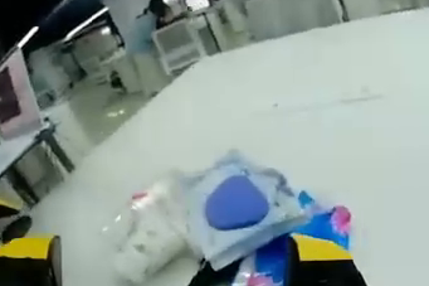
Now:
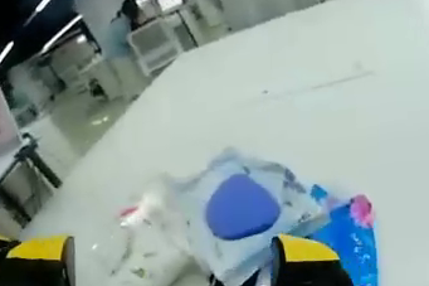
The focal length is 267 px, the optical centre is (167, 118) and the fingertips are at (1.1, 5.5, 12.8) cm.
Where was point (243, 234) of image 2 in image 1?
[234, 226]
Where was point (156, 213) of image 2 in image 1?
[162, 201]
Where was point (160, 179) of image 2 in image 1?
[169, 172]
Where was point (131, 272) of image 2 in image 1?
[133, 247]
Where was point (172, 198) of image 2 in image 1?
[178, 190]
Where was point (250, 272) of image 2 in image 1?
[234, 258]
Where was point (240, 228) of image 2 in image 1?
[233, 221]
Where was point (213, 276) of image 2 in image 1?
[204, 259]
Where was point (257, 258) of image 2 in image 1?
[241, 247]
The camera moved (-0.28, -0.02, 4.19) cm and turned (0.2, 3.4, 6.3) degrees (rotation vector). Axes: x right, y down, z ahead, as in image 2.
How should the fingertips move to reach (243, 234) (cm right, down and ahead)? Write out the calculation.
Match in image 1: (234, 226)
Lens distortion: too large to triangulate
Depth by eye: about 23.2 cm
Right of the camera: about 7.3 cm
Down from the camera: about 11.2 cm
From the fingertips = (right, down, depth) - fingertips = (7.3, 11.2, 23.2) - (1.1, 5.5, 12.8) = (6.2, 5.7, 10.4) cm
Between the fingers? no
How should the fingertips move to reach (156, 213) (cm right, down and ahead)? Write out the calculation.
Match in image 1: (162, 201)
Lens distortion: too large to triangulate
Depth by eye: about 32.7 cm
Right of the camera: about -1.4 cm
Down from the camera: about 12.2 cm
From the fingertips = (right, down, depth) - fingertips = (-1.4, 12.2, 32.7) - (1.1, 5.5, 12.8) = (-2.5, 6.7, 19.9) cm
Between the fingers? no
